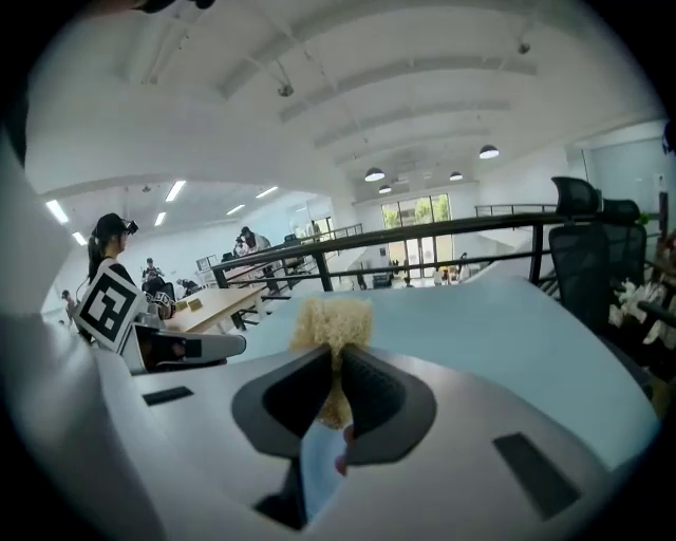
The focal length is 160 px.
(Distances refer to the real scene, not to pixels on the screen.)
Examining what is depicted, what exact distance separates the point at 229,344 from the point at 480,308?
26.94 inches

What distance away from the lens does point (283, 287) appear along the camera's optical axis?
3.161m

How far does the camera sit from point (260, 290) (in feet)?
4.233

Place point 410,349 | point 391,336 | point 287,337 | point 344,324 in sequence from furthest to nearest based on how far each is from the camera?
point 287,337, point 391,336, point 410,349, point 344,324

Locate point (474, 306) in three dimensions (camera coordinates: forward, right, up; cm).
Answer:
(44.1, 48.6, -16.3)

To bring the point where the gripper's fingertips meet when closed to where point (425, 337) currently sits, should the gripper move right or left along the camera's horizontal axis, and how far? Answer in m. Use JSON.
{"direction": "right", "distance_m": 0.258}

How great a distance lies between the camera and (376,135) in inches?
160.92

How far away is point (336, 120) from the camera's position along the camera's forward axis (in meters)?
3.322

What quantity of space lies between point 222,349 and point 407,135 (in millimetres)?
6245

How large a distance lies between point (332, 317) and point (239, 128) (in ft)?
11.513

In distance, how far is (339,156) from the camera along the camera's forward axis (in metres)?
5.008

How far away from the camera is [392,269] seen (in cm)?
96.6

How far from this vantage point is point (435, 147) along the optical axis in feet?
14.074

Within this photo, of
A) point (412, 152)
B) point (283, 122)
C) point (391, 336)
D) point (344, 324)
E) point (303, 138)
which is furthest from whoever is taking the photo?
point (412, 152)

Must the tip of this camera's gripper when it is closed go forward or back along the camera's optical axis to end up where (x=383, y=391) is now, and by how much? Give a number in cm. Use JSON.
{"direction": "back", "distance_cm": 4.7}

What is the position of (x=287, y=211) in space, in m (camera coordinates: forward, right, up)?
(5.664, -1.886, 1.867)

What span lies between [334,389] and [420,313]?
0.518 m

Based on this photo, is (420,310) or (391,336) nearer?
(391,336)

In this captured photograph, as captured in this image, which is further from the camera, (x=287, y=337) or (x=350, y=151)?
(x=350, y=151)

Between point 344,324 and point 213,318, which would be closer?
point 344,324

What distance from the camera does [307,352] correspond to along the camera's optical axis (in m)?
0.085

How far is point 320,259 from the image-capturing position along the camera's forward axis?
1.105 m

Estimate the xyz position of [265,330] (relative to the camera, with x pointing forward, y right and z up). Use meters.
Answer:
(0.594, -0.302, -0.290)

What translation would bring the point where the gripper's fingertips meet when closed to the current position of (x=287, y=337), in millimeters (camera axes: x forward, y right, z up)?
(420, -175, -227)

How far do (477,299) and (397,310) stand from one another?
1.047 ft

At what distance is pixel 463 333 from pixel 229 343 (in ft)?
1.760

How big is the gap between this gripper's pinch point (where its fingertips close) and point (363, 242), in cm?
88.4
